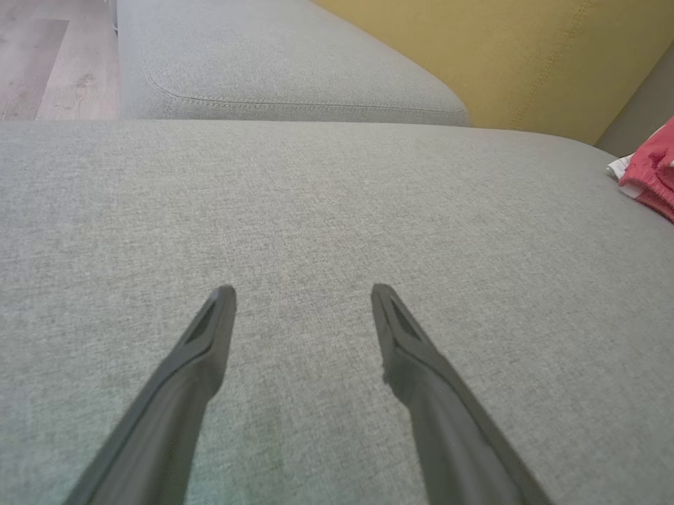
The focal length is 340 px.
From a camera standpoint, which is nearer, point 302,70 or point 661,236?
point 661,236

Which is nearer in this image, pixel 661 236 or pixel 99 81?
pixel 661 236

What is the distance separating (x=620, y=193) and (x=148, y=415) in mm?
449

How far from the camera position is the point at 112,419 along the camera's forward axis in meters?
0.096

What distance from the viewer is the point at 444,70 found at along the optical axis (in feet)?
2.429

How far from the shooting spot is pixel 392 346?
0.083m

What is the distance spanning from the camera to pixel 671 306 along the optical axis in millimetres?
227

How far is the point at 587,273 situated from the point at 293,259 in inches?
7.31

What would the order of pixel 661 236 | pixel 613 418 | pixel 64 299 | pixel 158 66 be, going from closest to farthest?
pixel 64 299 < pixel 613 418 < pixel 661 236 < pixel 158 66

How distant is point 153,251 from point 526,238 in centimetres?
22.2

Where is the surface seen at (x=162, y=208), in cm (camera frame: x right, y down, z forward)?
(-9.0, -2.3, 17.1)

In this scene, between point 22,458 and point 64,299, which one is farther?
point 64,299

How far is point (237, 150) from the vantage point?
0.781 feet

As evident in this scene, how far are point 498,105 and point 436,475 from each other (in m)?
0.728

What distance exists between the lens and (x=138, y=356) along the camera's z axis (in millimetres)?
113

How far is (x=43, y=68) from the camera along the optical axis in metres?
1.131

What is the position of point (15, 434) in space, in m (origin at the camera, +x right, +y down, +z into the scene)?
(-0.095, 0.054, 0.086)

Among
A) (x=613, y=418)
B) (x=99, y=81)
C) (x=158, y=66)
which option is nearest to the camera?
(x=613, y=418)

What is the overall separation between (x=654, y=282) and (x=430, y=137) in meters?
0.215

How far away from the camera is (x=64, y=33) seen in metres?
1.443

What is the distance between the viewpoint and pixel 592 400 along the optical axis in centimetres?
15.4

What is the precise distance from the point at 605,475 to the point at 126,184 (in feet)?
0.839

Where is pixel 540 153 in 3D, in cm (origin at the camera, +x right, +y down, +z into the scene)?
(22.2, -10.9, 39.8)
